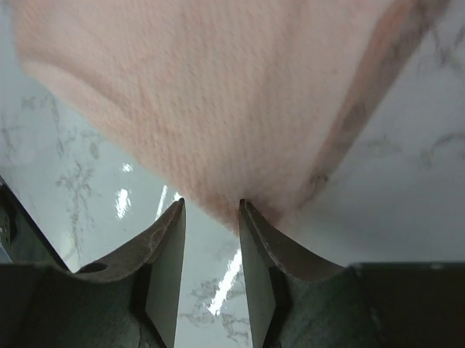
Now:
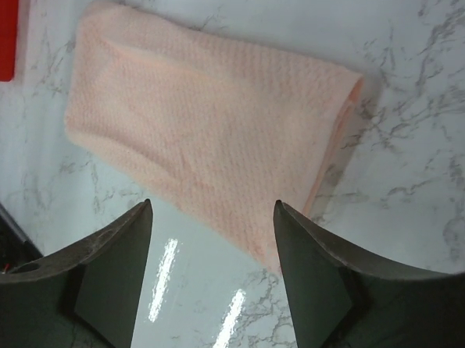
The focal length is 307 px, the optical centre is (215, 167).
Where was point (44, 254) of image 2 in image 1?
[21, 200]
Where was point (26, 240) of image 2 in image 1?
[3, 184]
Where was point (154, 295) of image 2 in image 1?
hidden
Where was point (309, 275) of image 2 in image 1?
on the gripper
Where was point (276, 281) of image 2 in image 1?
hidden
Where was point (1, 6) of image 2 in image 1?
out of view
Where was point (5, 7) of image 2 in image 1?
out of view
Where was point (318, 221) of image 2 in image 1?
[317, 183]
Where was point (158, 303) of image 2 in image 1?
hidden
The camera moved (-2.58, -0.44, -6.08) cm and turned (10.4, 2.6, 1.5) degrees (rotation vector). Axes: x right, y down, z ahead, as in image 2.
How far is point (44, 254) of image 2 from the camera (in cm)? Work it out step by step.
Match in image 1: (21, 200)
Lens distortion: small
Without the rotation = (21, 200) rotated by (-10.4, -2.6, -1.5) degrees = (-6, 266)
Disparity in x = -6 - 44 = -50 px
Pixels from centre = -6 - 215 = -221 px
Depth = (focal length * move right - pixels from centre * move ahead) / disparity = (307 * (-2.58) - (-221) * (-6.08)) / (-50) = (-792.06 - 1343.68) / (-50) = -2135.74 / (-50) = 42.7 cm
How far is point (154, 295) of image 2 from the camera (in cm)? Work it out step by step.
Match in image 1: hidden, so can't triangulate
Depth ≈ 29.3 cm
